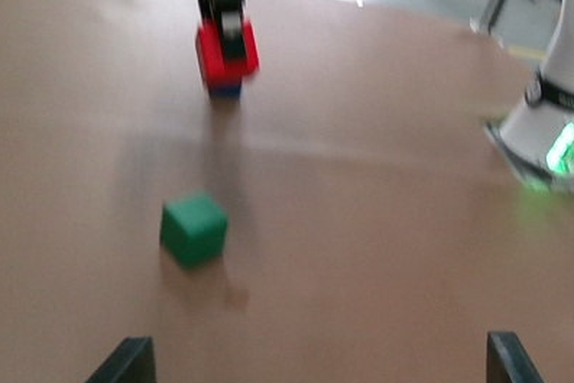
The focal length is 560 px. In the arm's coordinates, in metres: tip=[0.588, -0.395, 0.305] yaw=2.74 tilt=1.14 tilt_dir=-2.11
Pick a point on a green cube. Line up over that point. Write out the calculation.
Green cube: pixel (193, 230)
Spot straight below the gripper: below the picture
Gap right in the picture ≈ -0.087 m
Gap up in the picture ≈ 0.326 m
Picture right, in the arm's axes = (cos(yaw), sin(yaw)) = (cos(2.74), sin(2.74)) = (-0.920, 0.391)
Picture up, in the arm's axes = (-sin(yaw), cos(yaw)) = (-0.391, -0.920)
Move = gap right × picture right + gap up × picture up = -0.087 × (-0.920, 0.391) + 0.326 × (-0.391, -0.920) = (-0.047, -0.334) m
Target = tip + move = (0.588, -0.395) + (-0.047, -0.334) = (0.541, -0.729) m
Length of the move = √((-0.047)² + (-0.334)²) = 0.337 m
Lined up to begin with (within 0.02 m)? 0.337 ≥ 0.02, so no
